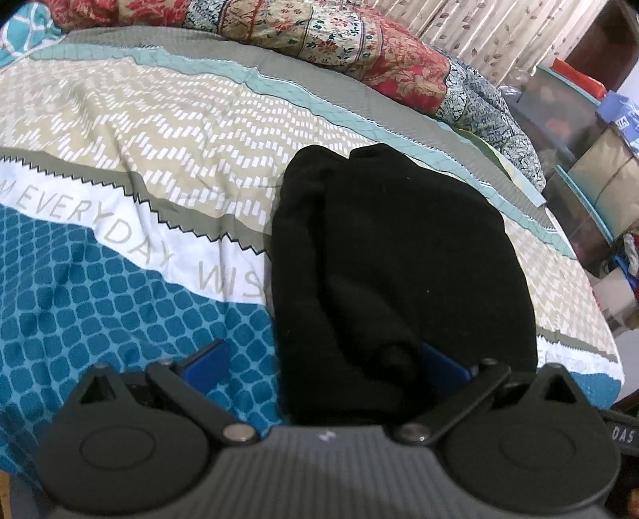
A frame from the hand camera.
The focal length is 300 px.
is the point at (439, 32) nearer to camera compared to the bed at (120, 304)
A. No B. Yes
A
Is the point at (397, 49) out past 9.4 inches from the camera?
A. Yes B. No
A
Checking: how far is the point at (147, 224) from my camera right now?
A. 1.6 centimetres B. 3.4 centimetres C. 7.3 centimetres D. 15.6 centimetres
D
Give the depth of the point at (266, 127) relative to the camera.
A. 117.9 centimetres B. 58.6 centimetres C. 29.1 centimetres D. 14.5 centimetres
C
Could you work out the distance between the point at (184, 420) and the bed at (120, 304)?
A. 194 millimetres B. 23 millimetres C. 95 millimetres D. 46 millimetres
C
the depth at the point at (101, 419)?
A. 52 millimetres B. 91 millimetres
A
